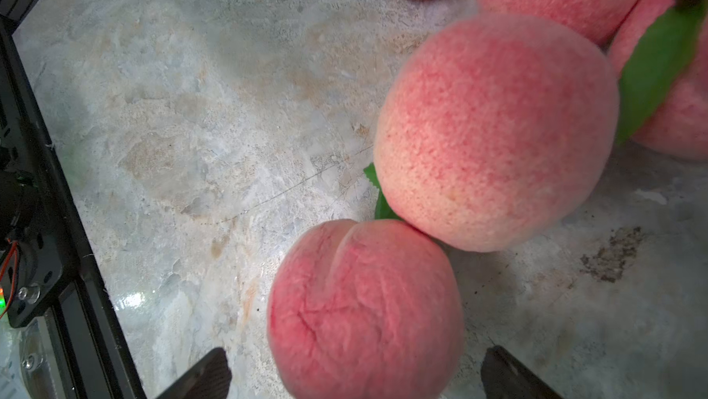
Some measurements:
> Give the two-axis move, ignoring depth, that centers the gripper on the neighbour peach. Tell me briefly.
You'd go 3.6 cm right and 7.5 cm up.
> How far from the camera would you say the neighbour peach is? Tell me briefly.
The neighbour peach sits about 6.8 cm away.
